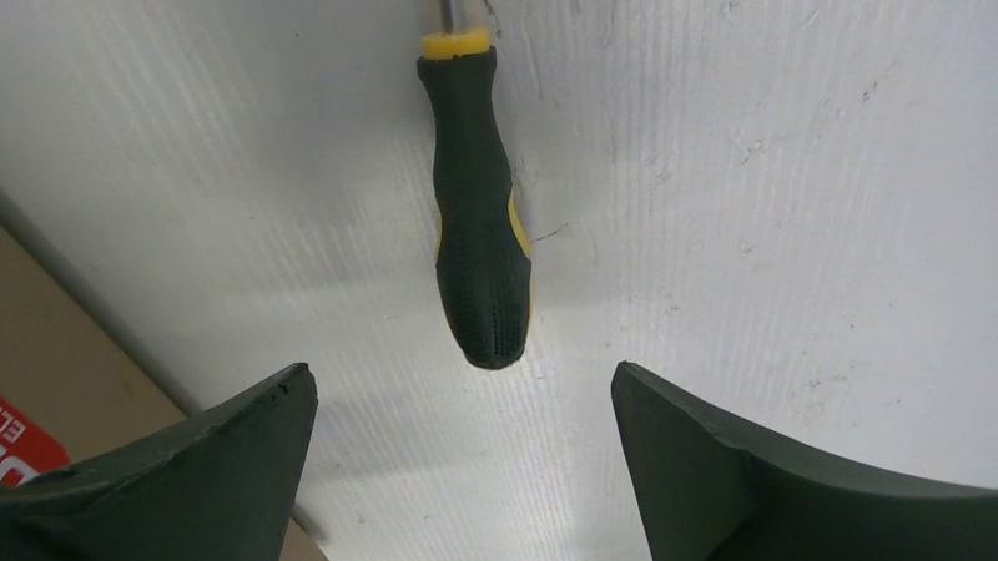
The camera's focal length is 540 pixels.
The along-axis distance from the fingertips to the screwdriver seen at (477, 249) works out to 2.8 cm.
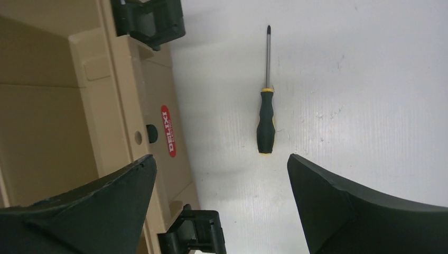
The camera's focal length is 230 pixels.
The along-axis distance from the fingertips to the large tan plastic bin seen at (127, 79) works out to 10.2 cm.
